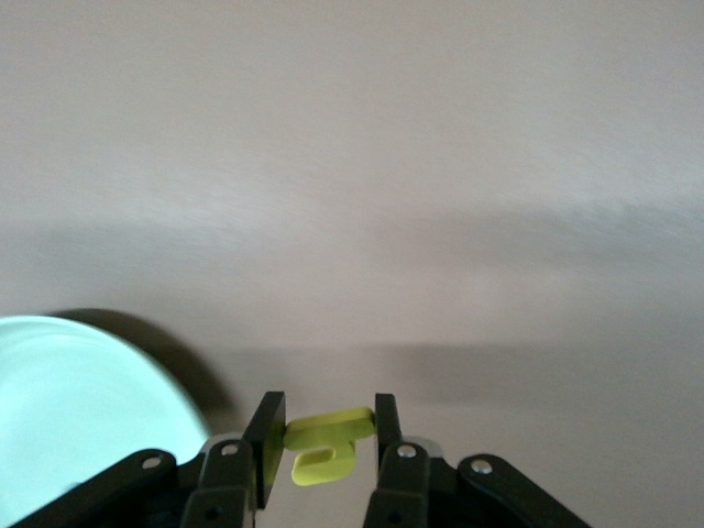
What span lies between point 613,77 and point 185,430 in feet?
0.975

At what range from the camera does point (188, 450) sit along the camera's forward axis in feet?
0.801

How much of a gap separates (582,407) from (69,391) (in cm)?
29.5

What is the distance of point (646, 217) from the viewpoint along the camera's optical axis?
0.219m

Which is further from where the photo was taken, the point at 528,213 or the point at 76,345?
the point at 76,345

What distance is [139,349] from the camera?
24.6 cm

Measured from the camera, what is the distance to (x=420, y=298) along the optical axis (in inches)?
9.18

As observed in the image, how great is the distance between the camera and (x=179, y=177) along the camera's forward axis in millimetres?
237

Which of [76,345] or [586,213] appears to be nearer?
[586,213]

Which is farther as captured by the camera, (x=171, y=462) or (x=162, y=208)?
(x=162, y=208)

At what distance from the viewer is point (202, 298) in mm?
243

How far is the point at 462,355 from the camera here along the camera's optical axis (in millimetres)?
235

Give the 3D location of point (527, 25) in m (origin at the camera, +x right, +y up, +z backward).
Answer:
(0.087, 0.123, -0.214)

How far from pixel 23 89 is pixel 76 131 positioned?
0.038 meters

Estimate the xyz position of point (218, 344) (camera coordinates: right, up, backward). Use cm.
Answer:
(-7.9, -4.4, -24.5)

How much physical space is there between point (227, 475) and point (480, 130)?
196mm

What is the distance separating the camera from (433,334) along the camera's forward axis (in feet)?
0.770
